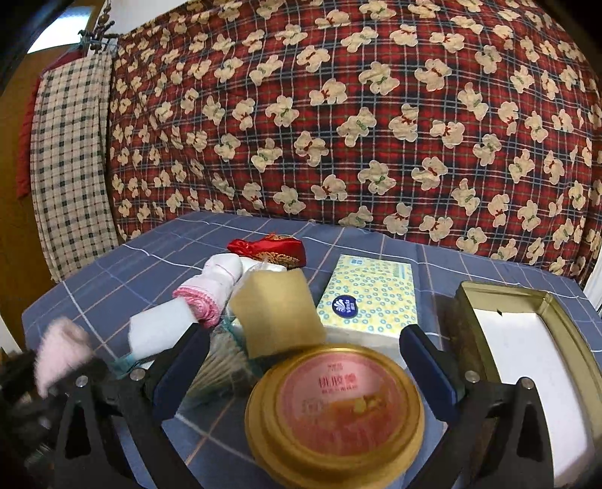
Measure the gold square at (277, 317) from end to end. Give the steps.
Real size ≈ 5.8 cm
Opposite edges: (260, 270), (289, 350)
Size in pixels = √((289 - 260)² + (350 - 270)²) = 85 px
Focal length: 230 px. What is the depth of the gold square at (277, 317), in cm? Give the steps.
Depth = focal length × real size / size in pixels = 230 × 5.8 / 85 = 15.7 cm
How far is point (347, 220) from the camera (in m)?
0.500
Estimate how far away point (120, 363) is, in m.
0.143
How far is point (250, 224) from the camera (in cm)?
52.1
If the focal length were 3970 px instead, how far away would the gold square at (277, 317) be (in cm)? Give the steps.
Depth = focal length × real size / size in pixels = 3970 × 5.8 / 85 = 270.9 cm
